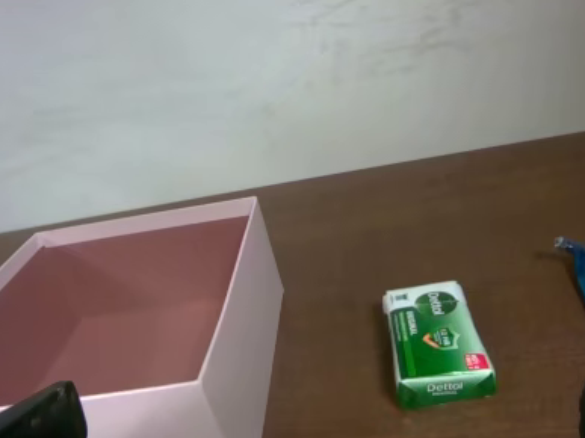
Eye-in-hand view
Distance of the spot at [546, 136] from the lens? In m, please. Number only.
0.595

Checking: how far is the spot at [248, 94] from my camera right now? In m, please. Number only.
0.596

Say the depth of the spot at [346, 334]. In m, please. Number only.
0.362

